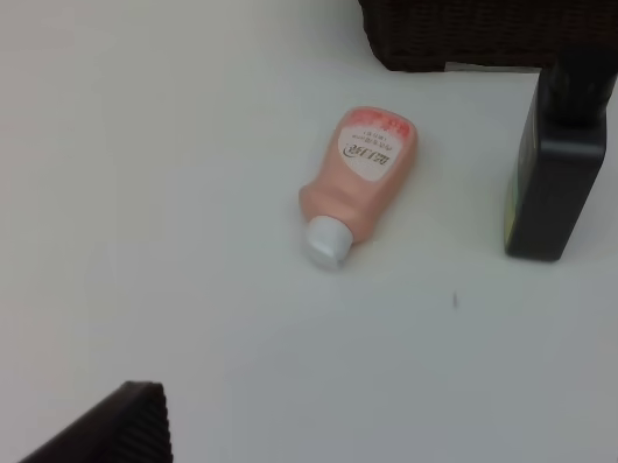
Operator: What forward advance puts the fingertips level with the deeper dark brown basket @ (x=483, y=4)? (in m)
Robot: 0.387
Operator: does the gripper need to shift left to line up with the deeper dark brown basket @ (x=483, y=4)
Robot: No.
